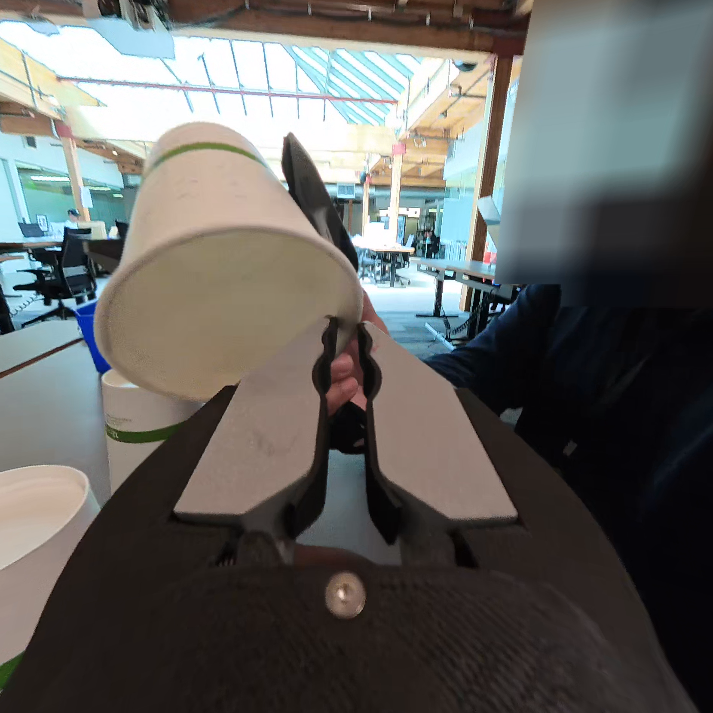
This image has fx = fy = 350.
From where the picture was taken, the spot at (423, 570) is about 5 cm away.
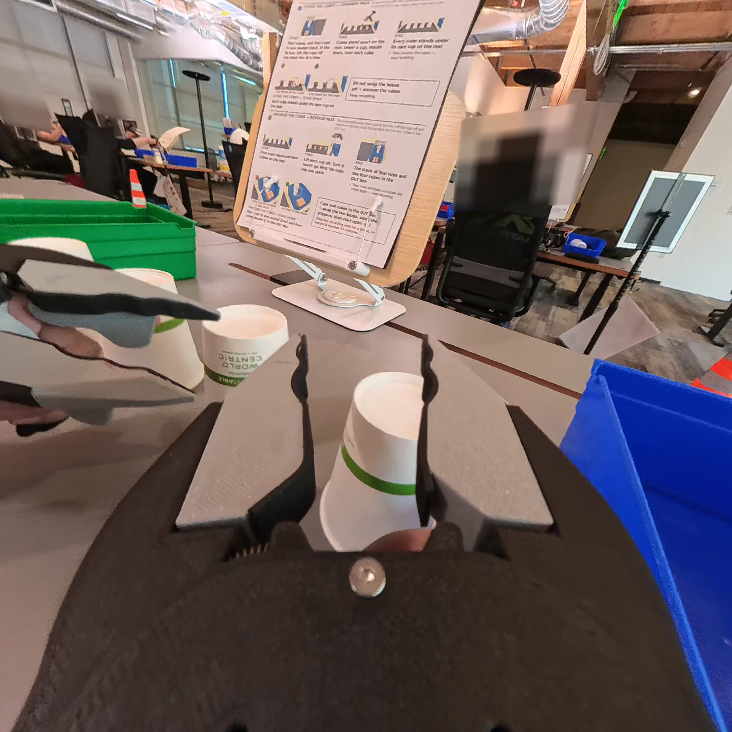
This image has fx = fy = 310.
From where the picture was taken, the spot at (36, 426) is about 21 cm away.
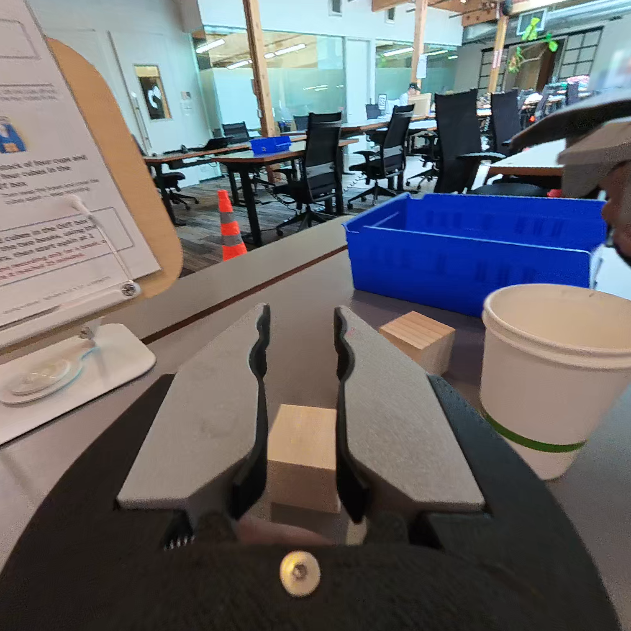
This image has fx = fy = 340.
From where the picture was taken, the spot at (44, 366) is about 39 cm away.
